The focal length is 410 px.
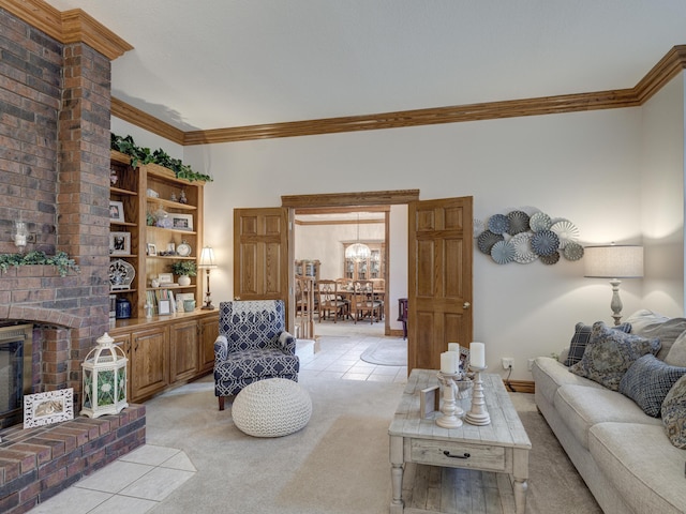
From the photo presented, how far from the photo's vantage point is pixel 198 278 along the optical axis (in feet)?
16.9

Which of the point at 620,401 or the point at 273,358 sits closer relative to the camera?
the point at 620,401

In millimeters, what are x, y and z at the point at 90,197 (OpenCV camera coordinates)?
(-1856, -437, 2988)

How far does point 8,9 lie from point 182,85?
1.43 metres

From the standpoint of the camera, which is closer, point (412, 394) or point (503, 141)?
point (412, 394)

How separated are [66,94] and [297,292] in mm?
6098

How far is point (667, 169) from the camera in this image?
3.54 metres

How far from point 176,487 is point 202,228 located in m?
3.38

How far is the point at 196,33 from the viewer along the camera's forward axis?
3.04 meters

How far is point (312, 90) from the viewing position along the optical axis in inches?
158

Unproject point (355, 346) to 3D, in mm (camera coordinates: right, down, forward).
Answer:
(204, 1480, 6723)

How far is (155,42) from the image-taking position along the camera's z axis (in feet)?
10.4

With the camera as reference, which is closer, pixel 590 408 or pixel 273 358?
pixel 590 408

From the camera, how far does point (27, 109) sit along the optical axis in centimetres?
276

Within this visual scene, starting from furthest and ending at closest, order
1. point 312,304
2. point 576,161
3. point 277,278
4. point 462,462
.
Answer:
point 312,304 > point 277,278 > point 576,161 > point 462,462

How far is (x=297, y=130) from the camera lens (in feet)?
16.2

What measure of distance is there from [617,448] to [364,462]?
58.1 inches

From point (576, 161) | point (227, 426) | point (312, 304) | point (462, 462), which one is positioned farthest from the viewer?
point (312, 304)

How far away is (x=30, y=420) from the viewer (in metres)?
2.55

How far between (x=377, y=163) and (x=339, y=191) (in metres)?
0.55

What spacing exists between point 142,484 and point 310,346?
353 centimetres

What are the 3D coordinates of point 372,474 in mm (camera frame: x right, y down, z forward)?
(184, 1360, 2533)

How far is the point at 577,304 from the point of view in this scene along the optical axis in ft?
13.6
